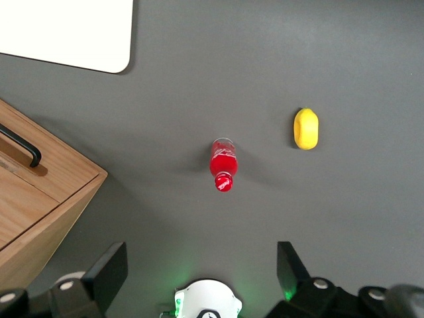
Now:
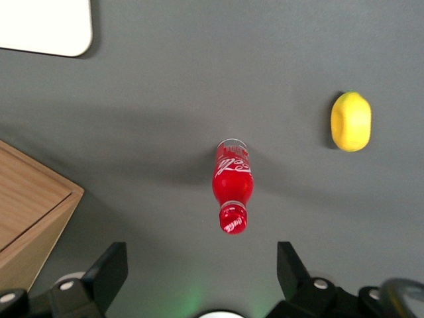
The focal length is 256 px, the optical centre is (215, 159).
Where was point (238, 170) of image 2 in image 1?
[228, 155]
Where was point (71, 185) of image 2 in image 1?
[99, 168]
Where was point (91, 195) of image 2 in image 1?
[112, 177]
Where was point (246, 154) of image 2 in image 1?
[233, 147]
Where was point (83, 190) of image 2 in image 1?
[107, 173]
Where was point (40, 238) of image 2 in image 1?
[79, 202]
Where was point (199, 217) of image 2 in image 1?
[195, 198]
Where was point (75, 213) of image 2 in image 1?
[97, 192]
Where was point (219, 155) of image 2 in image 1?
[214, 147]
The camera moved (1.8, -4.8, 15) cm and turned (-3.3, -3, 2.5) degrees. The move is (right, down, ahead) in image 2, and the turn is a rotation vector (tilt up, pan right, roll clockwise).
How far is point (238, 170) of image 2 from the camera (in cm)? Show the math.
Match in image 1: (228, 155)
Lens distortion: small
With the camera's turn undone = (228, 155) rotated by (3.3, 3, -2.5) degrees = (241, 139)
Disparity in y = 139 - 170 = -31 px
Pixels from centre = 139 - 159 = -20 px
Depth = (focal length * move down - pixels from centre * move ahead) / disparity = (256 * (-4.8) - (-20) * 15) / (-31) = (-1228.8 - (-300)) / (-31) = -928.8 / (-31) = 30.0 cm
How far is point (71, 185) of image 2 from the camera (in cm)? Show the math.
Match in image 1: (99, 168)
Lens distortion: small
With the camera's turn undone = (99, 168) rotated by (3.3, 3, -2.5) degrees = (115, 158)
Disparity in x = 115 - 71 = 44 px
Pixels from centre = 115 - 215 = -100 px
Depth = (focal length * move right - pixels from centre * move ahead) / disparity = (256 * 1.8 - (-100) * 15) / 44 = (460.8 - (-1500)) / 44 = 1960.8 / 44 = 44.6 cm
